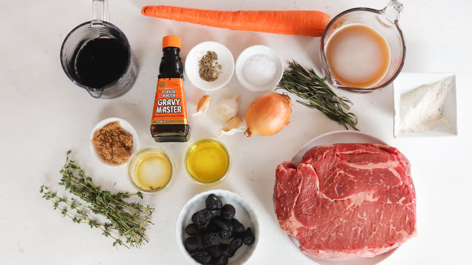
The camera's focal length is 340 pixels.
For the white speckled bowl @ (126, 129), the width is 6 cm.
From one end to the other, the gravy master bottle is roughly 12 cm.
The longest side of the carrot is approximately 24 cm.
